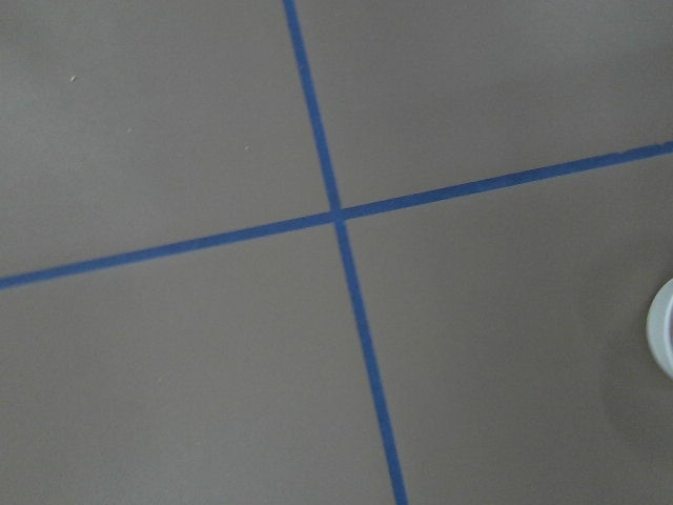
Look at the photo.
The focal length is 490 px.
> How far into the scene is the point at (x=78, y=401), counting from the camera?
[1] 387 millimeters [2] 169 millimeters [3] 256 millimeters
1
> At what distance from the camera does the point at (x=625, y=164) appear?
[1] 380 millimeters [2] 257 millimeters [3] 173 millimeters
1
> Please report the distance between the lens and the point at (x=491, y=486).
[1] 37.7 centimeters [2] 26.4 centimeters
1
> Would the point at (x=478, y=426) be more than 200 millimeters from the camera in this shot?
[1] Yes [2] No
1
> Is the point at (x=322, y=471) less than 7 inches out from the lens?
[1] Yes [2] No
2
